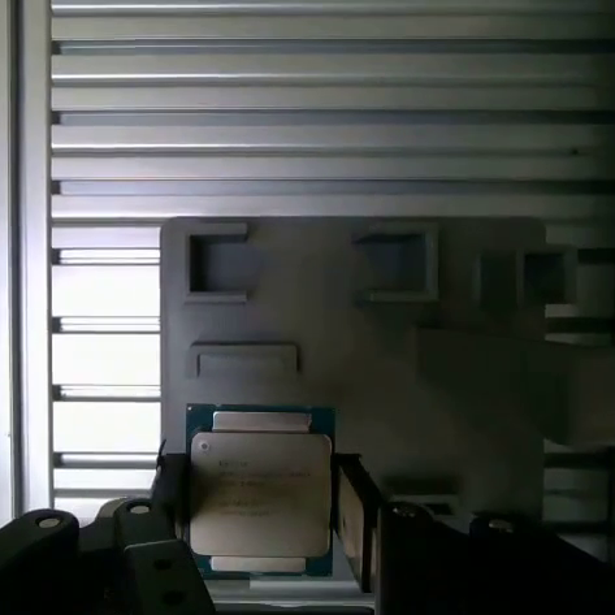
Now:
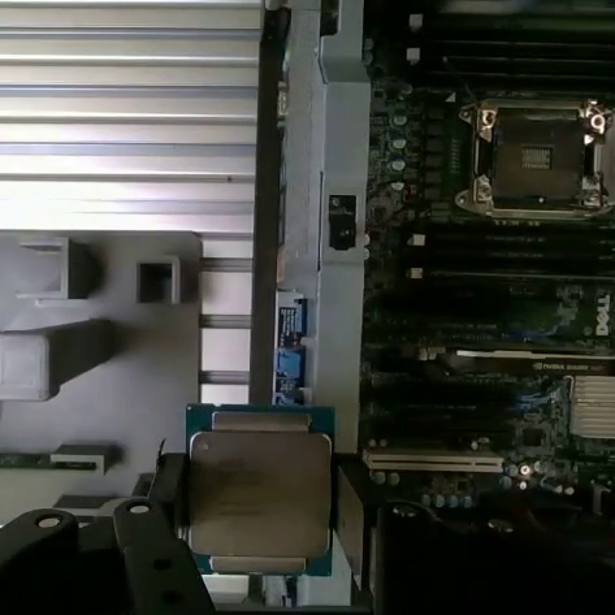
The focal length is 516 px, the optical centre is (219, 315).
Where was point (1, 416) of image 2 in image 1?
hidden
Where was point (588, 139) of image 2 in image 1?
out of view
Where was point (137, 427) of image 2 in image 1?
[470, 455]
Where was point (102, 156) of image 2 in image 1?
[422, 126]
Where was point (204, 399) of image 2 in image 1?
hidden
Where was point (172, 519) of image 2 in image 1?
on the gripper
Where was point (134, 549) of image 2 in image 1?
on the gripper
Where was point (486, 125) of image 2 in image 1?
out of view
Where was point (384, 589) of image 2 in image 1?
on the gripper
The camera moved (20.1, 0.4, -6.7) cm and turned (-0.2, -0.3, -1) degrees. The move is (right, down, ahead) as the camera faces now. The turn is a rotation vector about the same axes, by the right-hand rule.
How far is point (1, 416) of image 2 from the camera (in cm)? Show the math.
In image 1: hidden, so can't triangulate
Estimated depth ≈ 35.9 cm
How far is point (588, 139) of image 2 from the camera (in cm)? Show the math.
In image 1: out of view, so can't triangulate
Estimated depth ≈ 32.8 cm
